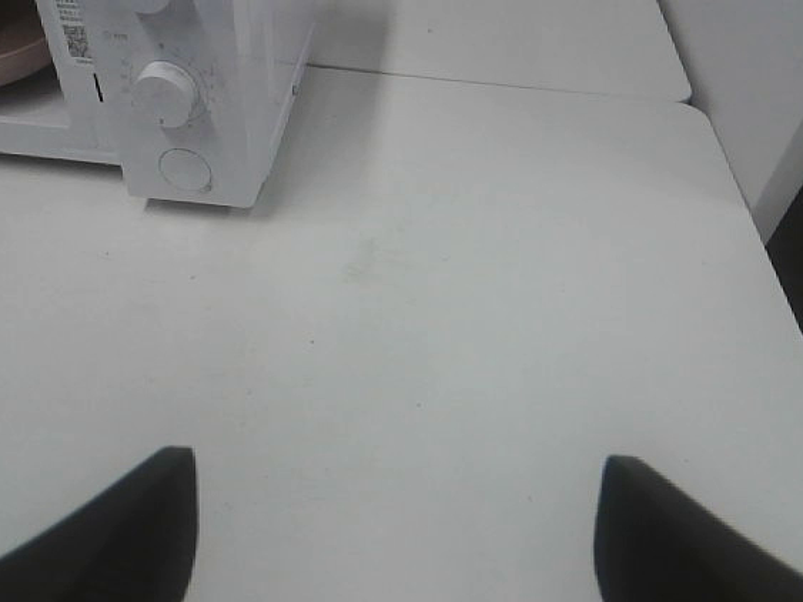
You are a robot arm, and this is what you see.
How far from the camera would you say the microwave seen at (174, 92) is (inches)? Reply in plain English.
Answer: I'd estimate 17.3 inches.
side-to-side offset of the microwave from fingertips
Answer in inches. Reply in plain English.
Answer: 5.3 inches left, more or less.
